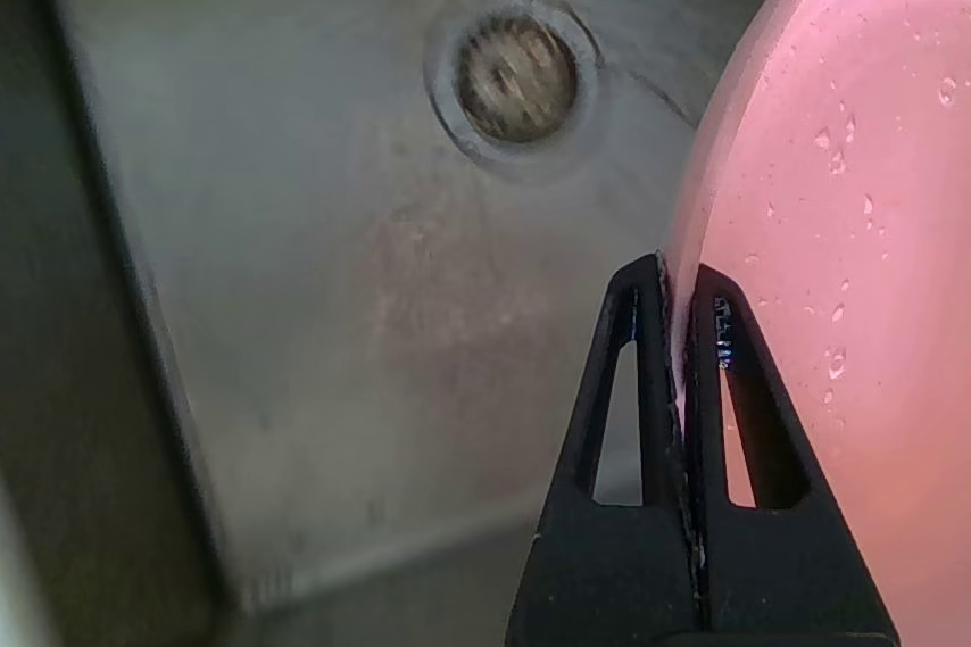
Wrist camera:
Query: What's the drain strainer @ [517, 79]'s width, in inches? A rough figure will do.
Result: Around 3 in
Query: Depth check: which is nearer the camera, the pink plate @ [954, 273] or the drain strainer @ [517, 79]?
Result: The pink plate
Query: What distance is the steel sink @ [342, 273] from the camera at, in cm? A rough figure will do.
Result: Around 44 cm
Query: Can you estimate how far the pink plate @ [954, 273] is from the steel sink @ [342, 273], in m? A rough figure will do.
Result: Around 0.35 m
